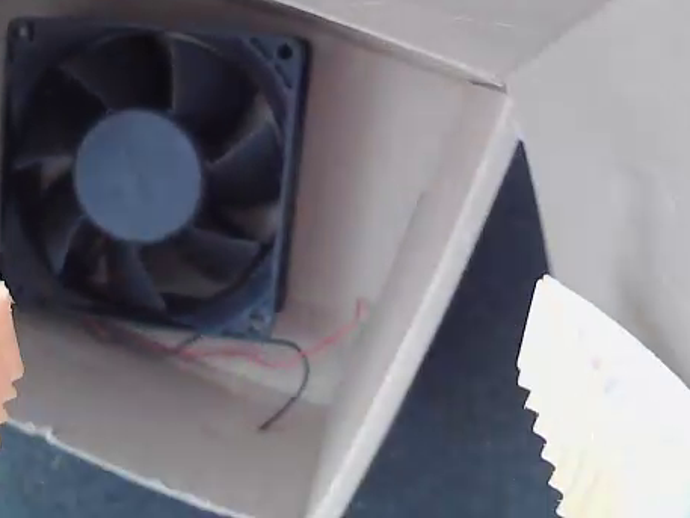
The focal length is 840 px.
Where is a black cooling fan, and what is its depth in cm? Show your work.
Position in the image: (153, 141)
Edges: (3, 164), (294, 189)
Span in the image = sqrt((294 - 3)^2 + (189 - 164)^2) = 292 px
True span ≈ 9.3 cm
Distance = focal length * true span / span in the image = 840 * 9.3 / 292 = 26.8 cm
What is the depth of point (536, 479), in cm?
27.7
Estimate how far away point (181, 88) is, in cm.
25.0
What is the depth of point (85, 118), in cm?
26.4
